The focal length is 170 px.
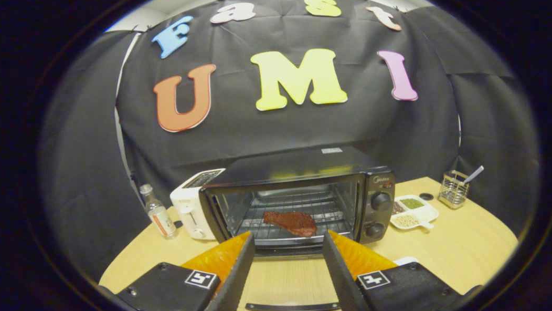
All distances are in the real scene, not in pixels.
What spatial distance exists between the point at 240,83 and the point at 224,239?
58.3cm

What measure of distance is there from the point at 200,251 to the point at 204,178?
0.224m

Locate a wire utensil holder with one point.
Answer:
(454, 187)

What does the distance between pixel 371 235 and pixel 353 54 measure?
29.67 inches

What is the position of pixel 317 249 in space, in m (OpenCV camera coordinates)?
(0.077, 0.208, 0.271)

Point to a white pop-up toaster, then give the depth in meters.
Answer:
(192, 207), 0.336 meters

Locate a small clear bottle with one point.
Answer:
(158,213)

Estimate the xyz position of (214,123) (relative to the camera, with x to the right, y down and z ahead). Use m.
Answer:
(-0.229, -0.140, 0.593)

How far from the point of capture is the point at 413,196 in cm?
38.8

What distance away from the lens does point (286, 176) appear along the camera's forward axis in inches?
10.52

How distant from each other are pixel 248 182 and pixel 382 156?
1.879 feet

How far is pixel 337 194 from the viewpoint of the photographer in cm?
40.7

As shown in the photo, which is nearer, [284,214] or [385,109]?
[284,214]

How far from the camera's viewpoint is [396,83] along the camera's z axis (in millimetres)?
521

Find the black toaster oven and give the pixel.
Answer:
[297,168]

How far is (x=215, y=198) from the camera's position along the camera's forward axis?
0.909 feet

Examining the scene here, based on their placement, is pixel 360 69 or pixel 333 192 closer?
pixel 333 192

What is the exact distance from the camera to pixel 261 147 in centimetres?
59.9

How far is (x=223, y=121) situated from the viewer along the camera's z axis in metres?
0.593

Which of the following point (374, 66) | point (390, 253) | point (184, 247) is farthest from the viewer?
point (374, 66)

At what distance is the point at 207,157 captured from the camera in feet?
1.982
